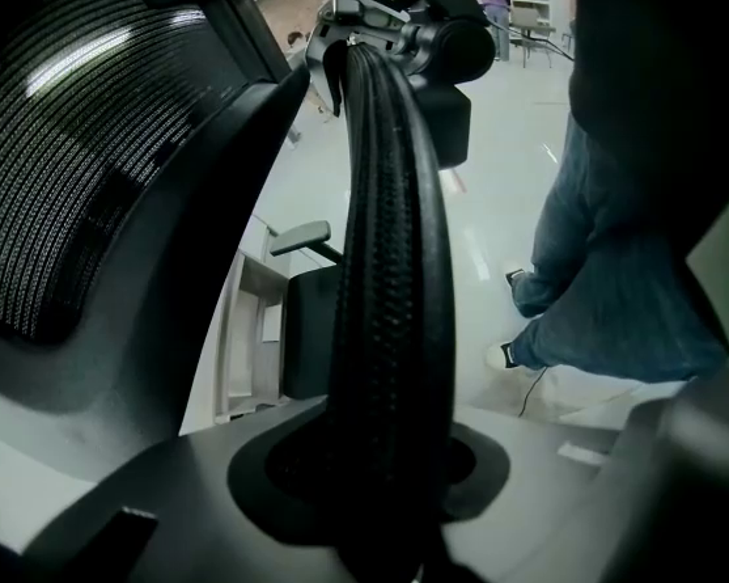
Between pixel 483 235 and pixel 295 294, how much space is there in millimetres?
1069

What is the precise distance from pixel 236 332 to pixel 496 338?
135.5 centimetres

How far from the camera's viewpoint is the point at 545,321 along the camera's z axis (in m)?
0.52

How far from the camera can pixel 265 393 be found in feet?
2.89

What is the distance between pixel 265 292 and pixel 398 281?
1216mm

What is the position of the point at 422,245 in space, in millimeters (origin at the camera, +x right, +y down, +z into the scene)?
(19, -15, 62)

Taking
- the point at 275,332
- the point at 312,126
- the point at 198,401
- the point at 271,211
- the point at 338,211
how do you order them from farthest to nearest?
the point at 312,126
the point at 271,211
the point at 338,211
the point at 275,332
the point at 198,401

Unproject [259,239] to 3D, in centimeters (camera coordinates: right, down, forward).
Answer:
(-49.0, -24.9, 84.8)

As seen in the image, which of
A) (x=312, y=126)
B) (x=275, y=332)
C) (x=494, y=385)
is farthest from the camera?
(x=312, y=126)

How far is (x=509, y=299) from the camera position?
0.88m

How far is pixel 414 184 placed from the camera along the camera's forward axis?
0.216 ft

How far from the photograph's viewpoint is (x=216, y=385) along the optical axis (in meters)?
0.52

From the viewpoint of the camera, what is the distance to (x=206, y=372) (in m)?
0.52

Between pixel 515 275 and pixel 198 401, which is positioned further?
pixel 515 275

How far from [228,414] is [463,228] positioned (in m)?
1.47

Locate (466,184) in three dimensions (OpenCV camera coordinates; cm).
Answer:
(70.5, -74.7, 118.9)

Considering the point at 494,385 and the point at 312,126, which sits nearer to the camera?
the point at 494,385

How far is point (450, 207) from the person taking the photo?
46.59 inches

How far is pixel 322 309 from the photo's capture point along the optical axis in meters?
0.68

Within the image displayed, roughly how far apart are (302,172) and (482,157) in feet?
6.03

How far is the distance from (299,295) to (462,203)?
1.15m

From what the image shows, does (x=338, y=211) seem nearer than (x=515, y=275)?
No

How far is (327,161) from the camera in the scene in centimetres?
190.9
